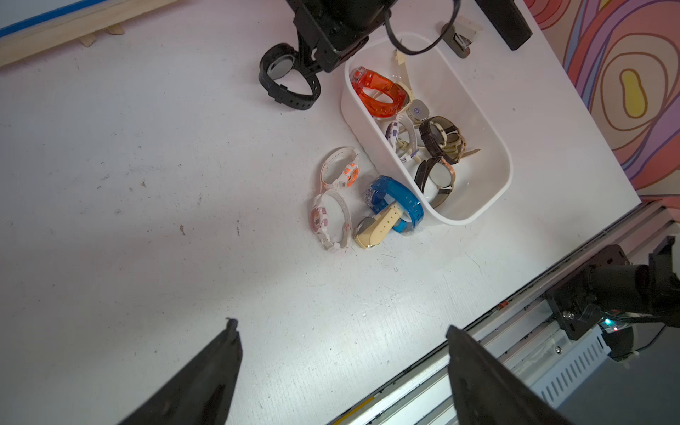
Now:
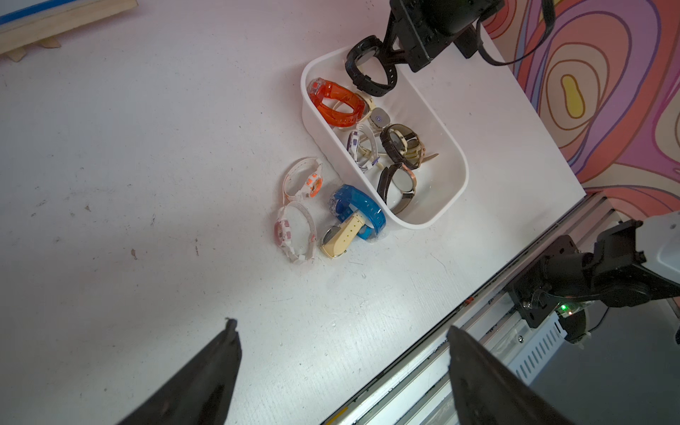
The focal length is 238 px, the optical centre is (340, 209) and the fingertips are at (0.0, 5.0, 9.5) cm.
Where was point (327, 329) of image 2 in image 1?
[357, 318]
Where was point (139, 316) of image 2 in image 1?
[185, 287]
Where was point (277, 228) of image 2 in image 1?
[314, 215]
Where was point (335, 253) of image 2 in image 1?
[371, 243]
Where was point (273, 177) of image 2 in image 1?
[310, 165]
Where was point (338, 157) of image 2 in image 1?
[377, 147]
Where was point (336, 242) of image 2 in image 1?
[373, 232]
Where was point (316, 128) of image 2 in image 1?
[356, 117]
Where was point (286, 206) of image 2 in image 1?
[323, 194]
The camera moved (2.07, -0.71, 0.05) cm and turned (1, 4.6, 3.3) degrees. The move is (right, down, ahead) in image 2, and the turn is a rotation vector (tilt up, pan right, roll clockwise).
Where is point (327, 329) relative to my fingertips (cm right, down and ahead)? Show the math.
Same point in image 1: (357, 318)
Lens distortion: small
Without the rotation = (357, 318) rotated by (-1, -4.6, -3.3) degrees = (344, 322)
Disparity in x = 344 − 327 = 17 px
Pixels from centre = 344 − 340 = 4 px
Depth = (focal length × move right − pixels from centre × move ahead) ÷ disparity = (238 × 2.07 − 4 × 0.05) ÷ 17 = (492.66 − 0.2) ÷ 17 = 492.46 ÷ 17 = 29.0 cm
Right of the camera ≈ -1.6 cm
Down from the camera ≈ 13.7 cm
From the fingertips = (right, down, depth) − fingertips = (-1.6, 13.7, 29.0) − (0.0, 5.0, 9.5) = (-1.6, 8.7, 19.5) cm
Is that point where the fingertips would close? no
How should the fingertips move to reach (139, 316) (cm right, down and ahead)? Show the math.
Same point in image 1: (185, 287)
Lens distortion: small
Without the rotation = (185, 287) rotated by (-1, -4.6, -3.3) degrees = (160, 306)
Disparity in x = 160 − 139 = 21 px
Pixels from centre = 160 − 340 = -180 px
Depth = (focal length × move right − pixels from centre × move ahead) ÷ disparity = (238 × 2.07 − (-180) × 0.05) ÷ 21 = (492.66 − (-9)) ÷ 21 = 501.66 ÷ 21 = 23.9 cm
Right of the camera ≈ -20.3 cm
Down from the camera ≈ 10.1 cm
From the fingertips = (right, down, depth) − fingertips = (-20.3, 10.1, 23.9) − (0.0, 5.0, 9.5) = (-20.3, 5.1, 14.4) cm
Is that point where the fingertips would close? no
